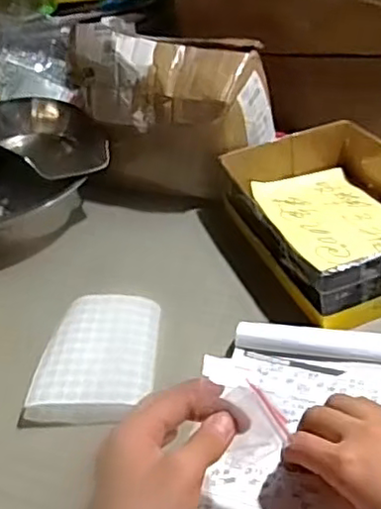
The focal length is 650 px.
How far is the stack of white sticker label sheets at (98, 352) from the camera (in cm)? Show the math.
Opposite edges: (29, 383), (154, 382)
Actual size ≈ 11.3 cm
Size in pixels = √((154 - 29)² + (383 - 382)²) = 125 px
Depth = focal length × actual size / size in pixels = 650 × 11.3 / 125 = 58.8 cm
